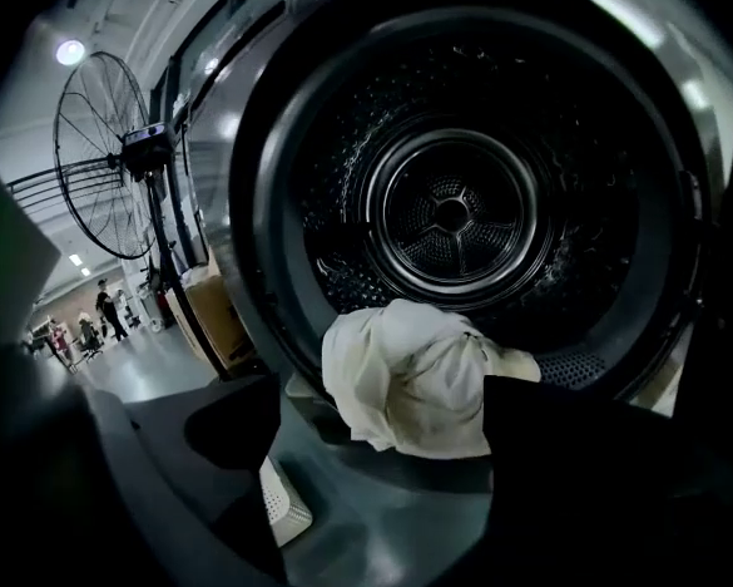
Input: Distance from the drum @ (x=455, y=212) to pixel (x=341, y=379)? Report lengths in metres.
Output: 0.526 m
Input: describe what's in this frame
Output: A bunched pale cloth hangs over the lip of an open front-loading machine with a dark perforated drum, with a big round wire frame on a stand, a brown box and people in the background to the left.
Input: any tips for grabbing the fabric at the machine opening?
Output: Pinch a bunched fold firmly and lift it clear of the rim so it doesn't snag.
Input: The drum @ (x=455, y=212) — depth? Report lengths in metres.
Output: 0.487 m
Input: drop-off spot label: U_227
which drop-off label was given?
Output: The drop-off label is U_227.
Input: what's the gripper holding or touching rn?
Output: It looks like the dark jaws are at the pale cloth, but I can't tell for sure if they have a grip on it.
